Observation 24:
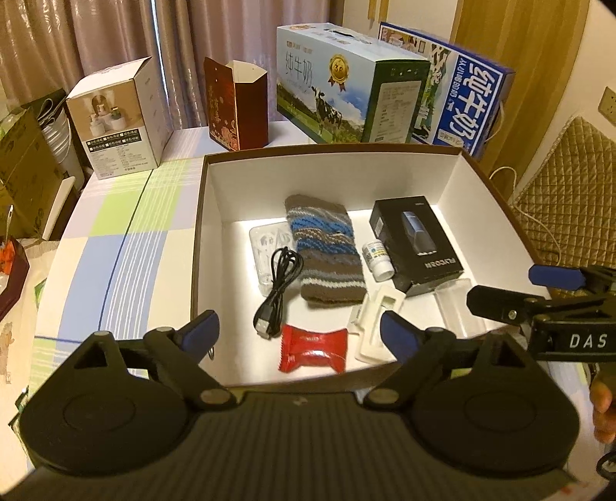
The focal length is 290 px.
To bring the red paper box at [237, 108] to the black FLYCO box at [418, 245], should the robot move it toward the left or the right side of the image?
Right

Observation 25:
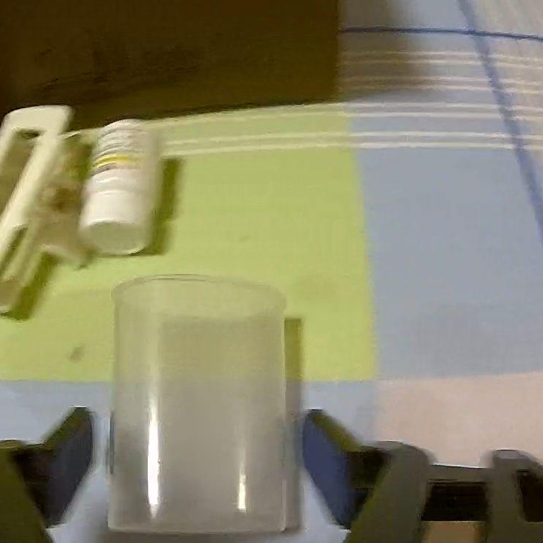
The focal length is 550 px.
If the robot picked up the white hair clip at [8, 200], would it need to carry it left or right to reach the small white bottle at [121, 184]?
Right

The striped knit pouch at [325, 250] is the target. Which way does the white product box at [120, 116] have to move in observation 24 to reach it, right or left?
Right

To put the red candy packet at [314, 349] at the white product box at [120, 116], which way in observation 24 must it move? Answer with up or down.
Up

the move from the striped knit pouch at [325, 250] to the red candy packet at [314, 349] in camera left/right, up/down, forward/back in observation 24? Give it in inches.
Left by 0.6 in, down by 3.8 in, back by 2.0 in

